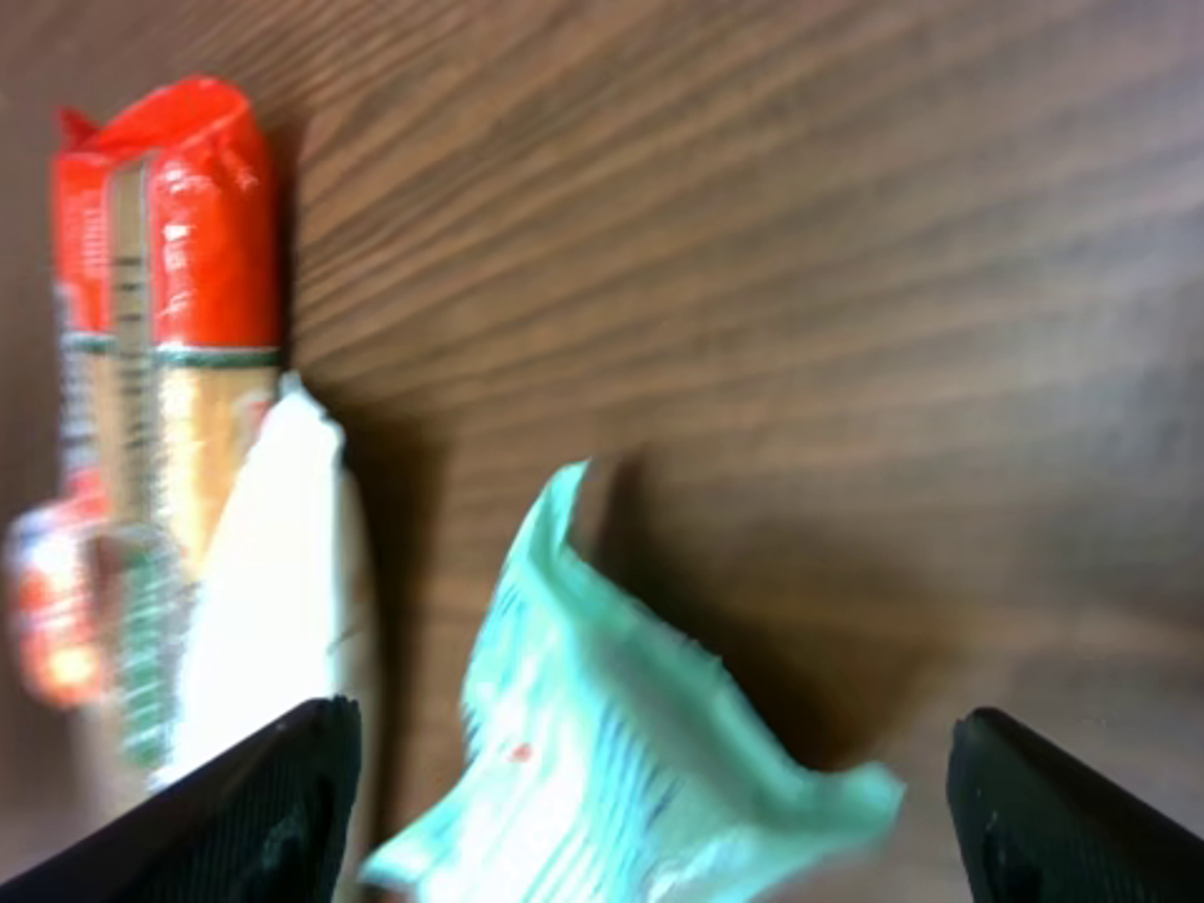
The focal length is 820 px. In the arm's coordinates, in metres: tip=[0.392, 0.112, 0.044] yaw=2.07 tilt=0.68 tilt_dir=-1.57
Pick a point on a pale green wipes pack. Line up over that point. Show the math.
Pale green wipes pack: pixel (630, 798)
Spot straight below the gripper: (840, 622)
Error right in the image ≈ -0.017 m
Error up in the image ≈ -0.020 m
Image right, in the arm's axes = (cos(yaw), sin(yaw)) = (cos(2.07), sin(2.07)) = (-0.479, 0.878)
Image up, in the arm's axes = (-sin(yaw), cos(yaw)) = (-0.878, -0.479)
Move = error right × image right + error up × image up = -0.017 × (-0.479, 0.878) + (-0.020) × (-0.878, -0.479) = (0.026, -0.005) m
New position = tip + move = (0.392, 0.112) + (0.026, -0.005) = (0.418, 0.107) m
Length of the move = √(0.026² + (-0.005)²) = 0.026 m
Lined up to begin with (within 0.02 m)? 0.026 ≥ 0.02, so no
